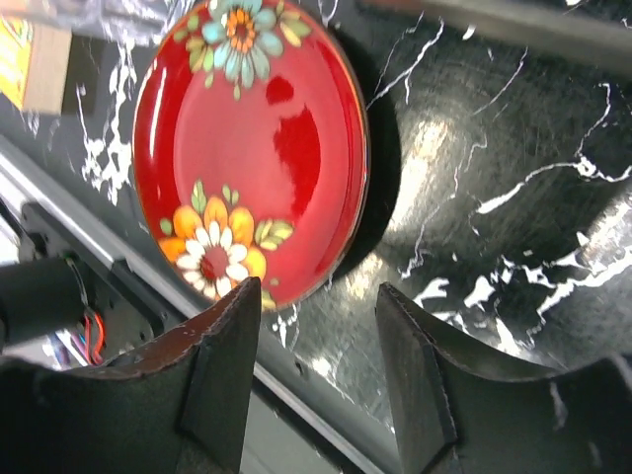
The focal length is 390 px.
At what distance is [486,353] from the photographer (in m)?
0.080

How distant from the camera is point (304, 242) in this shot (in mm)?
191

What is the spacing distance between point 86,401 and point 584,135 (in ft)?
0.525

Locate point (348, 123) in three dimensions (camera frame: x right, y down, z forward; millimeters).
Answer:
(12, -50, 164)

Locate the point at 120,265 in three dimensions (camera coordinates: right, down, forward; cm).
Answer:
(-15.5, 1.9, 29.9)

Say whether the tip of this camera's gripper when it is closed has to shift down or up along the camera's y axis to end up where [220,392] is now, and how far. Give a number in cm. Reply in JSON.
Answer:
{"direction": "down", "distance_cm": 1.7}

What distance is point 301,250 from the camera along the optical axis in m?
0.191

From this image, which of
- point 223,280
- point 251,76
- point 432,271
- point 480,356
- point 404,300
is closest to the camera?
point 480,356

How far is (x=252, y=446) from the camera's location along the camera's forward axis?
247 millimetres

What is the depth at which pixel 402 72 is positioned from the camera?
0.164 meters

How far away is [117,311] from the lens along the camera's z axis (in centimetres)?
29.0

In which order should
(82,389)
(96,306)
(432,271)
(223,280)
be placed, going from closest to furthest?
1. (82,389)
2. (432,271)
3. (223,280)
4. (96,306)

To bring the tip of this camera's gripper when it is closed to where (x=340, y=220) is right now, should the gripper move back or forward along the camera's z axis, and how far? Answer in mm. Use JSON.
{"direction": "forward", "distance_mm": 23}

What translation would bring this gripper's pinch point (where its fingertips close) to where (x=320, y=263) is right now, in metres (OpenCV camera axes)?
(0.002, -0.009, 0.030)

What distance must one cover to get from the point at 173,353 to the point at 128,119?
0.235m

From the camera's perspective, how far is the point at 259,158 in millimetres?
202

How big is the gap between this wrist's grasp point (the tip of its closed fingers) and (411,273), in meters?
0.051

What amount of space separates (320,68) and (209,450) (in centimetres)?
14.9

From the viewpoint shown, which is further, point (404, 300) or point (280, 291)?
point (280, 291)

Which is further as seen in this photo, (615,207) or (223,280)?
(223,280)

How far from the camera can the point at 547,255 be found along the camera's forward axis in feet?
0.479

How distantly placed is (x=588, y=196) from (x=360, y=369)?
126 mm

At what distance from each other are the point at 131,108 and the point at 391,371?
246 millimetres

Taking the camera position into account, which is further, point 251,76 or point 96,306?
point 96,306

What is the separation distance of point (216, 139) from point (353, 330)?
12.8 centimetres

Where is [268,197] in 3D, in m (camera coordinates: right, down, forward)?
(-0.027, -0.023, 0.203)

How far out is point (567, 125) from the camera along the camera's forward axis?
0.448 ft
